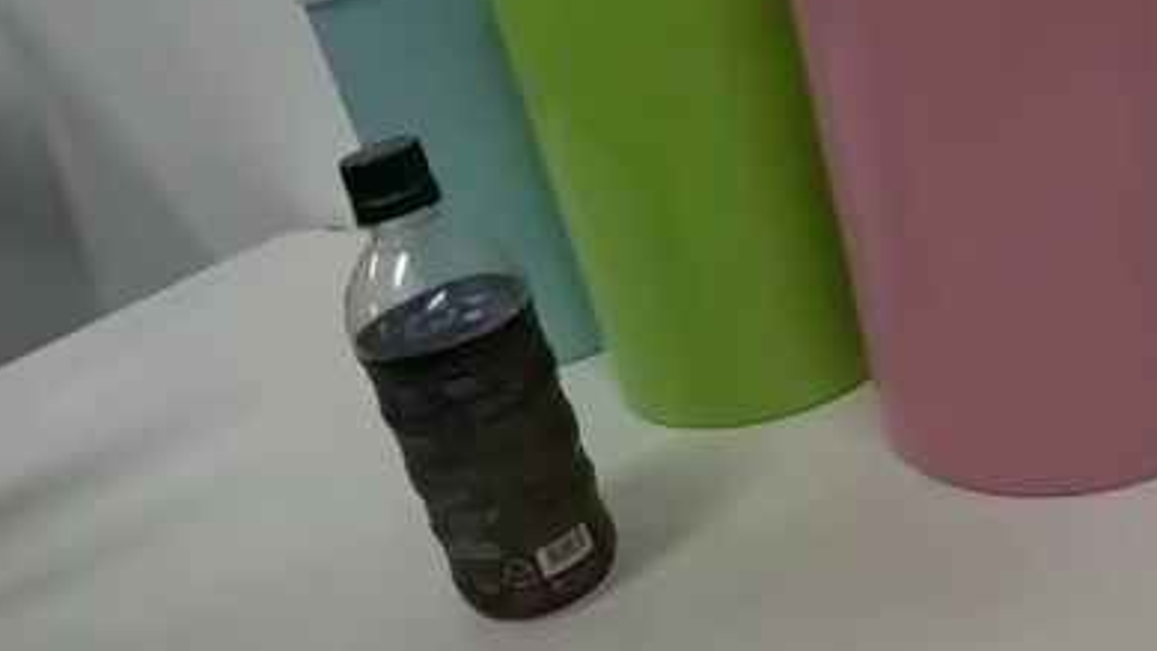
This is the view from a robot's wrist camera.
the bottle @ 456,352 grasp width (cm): 6
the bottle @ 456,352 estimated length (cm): 18
